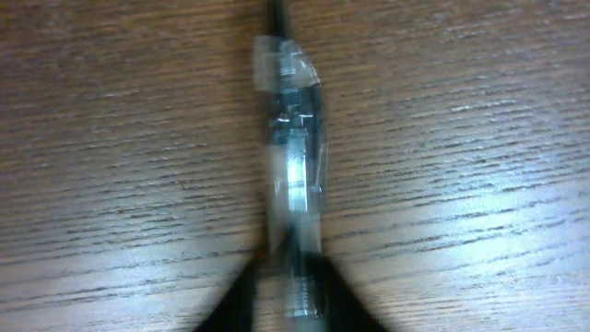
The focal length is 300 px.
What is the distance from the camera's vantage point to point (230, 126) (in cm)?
7.8

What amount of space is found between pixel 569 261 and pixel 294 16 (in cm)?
11.7

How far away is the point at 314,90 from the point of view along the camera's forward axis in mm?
73

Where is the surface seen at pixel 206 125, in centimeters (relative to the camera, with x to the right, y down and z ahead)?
(-2.4, -1.1, 7.8)

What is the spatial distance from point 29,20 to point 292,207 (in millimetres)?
76

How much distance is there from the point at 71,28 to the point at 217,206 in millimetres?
55

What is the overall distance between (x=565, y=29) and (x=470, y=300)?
87mm

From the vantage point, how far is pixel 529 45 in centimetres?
7.2

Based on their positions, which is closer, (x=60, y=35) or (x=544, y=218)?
(x=60, y=35)

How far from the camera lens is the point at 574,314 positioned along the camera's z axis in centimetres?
10.9

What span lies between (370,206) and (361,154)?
0.66 inches

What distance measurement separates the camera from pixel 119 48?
0.230ft

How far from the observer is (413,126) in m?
0.080

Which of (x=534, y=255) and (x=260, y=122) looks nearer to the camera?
(x=260, y=122)

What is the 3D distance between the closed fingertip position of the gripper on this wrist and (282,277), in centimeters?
0.4

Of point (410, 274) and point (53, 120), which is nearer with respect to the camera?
point (53, 120)

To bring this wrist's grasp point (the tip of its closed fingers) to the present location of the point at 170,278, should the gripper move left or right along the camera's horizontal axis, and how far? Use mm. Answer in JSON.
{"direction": "left", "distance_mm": 40}

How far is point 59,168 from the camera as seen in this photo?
82mm

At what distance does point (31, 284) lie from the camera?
9.7 centimetres

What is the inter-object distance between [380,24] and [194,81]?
0.047m

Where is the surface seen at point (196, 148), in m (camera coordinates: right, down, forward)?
(-0.027, -0.005, 0.080)

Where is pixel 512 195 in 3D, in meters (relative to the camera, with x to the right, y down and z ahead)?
(0.065, 0.009, 0.089)

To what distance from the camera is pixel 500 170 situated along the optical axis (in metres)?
0.085

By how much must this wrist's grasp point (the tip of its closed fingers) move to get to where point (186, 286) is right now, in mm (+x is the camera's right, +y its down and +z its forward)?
(-35, 6, 4)
